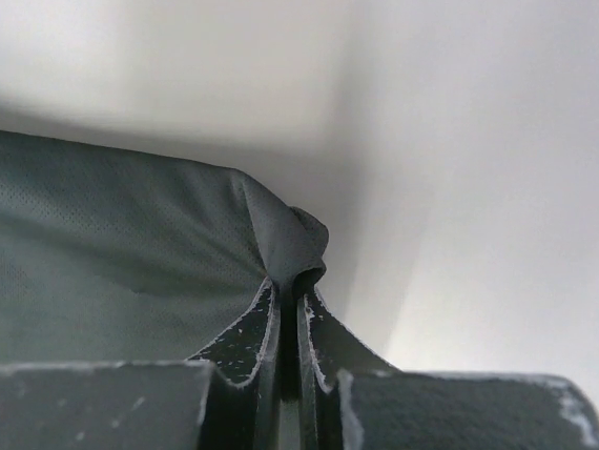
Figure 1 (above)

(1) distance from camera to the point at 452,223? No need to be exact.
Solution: I'd say 17 centimetres.
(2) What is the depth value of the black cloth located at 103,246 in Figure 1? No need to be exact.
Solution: That's 17 centimetres.
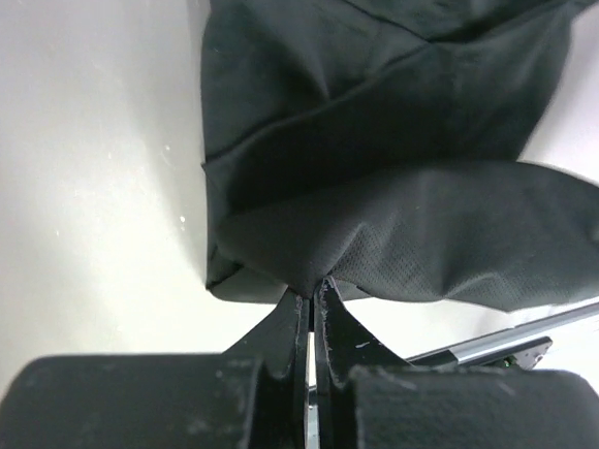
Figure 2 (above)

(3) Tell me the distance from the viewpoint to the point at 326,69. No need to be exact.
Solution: 21 centimetres from the camera.
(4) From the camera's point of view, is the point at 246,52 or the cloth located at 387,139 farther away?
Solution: The cloth located at 387,139 is more distant.
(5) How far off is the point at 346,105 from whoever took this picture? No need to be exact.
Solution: Looks like 22 centimetres.
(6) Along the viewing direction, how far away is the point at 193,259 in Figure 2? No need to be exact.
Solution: Somewhere near 25 centimetres.
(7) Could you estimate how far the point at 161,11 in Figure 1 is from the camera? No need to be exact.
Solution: Maybe 15 centimetres.
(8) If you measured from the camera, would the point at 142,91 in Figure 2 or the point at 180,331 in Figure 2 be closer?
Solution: The point at 142,91 in Figure 2 sits closer.
